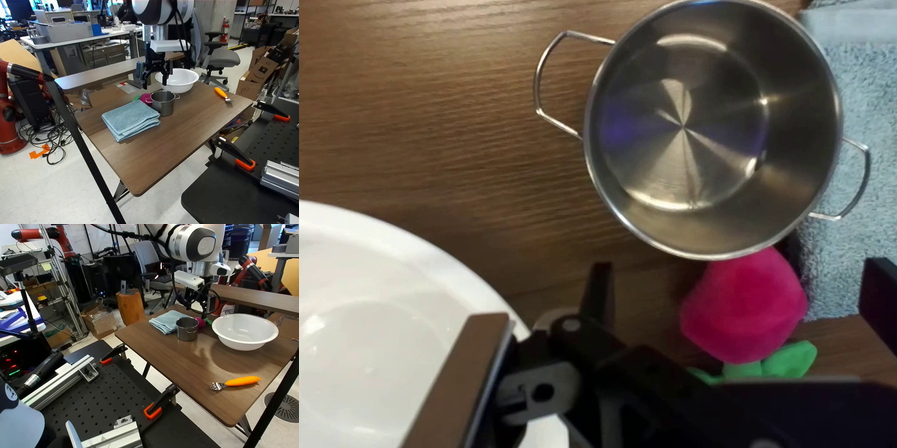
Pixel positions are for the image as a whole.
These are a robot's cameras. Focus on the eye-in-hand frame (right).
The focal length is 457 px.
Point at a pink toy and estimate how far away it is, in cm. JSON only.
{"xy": [747, 305], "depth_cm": 21.5}
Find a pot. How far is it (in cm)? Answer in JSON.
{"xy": [698, 125], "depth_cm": 22.8}
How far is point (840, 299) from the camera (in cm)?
23.4
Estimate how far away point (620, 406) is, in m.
0.09
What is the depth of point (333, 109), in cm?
21.7
